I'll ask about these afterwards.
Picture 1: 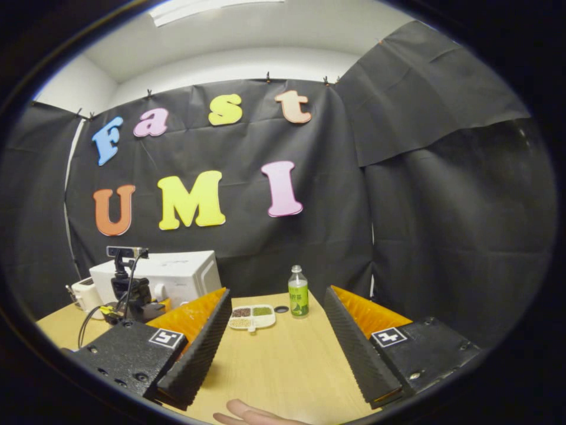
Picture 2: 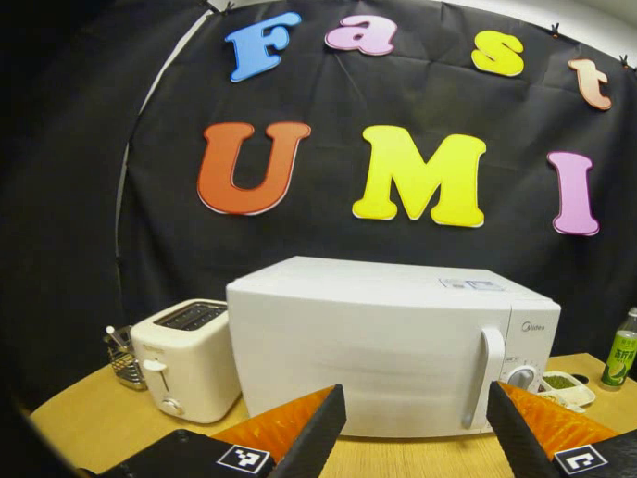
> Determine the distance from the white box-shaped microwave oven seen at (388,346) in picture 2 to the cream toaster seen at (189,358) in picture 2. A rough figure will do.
238 millimeters
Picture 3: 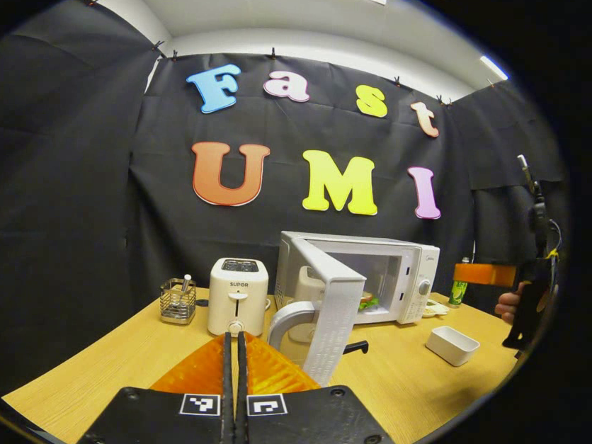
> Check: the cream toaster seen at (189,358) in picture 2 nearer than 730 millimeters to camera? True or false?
true
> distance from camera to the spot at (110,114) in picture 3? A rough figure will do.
523 millimeters
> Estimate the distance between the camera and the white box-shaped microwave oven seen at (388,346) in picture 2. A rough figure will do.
282 millimeters
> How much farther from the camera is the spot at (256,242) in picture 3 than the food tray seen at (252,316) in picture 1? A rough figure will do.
256 millimeters
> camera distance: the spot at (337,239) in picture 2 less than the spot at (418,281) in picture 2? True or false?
false
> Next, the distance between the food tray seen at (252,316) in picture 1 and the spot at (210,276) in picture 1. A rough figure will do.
211 millimeters
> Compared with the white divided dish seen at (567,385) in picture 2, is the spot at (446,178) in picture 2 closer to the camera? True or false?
false
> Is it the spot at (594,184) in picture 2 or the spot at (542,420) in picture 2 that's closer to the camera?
the spot at (542,420) in picture 2
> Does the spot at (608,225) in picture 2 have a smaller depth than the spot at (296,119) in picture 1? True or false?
true
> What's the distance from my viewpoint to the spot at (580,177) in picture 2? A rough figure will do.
570 millimeters
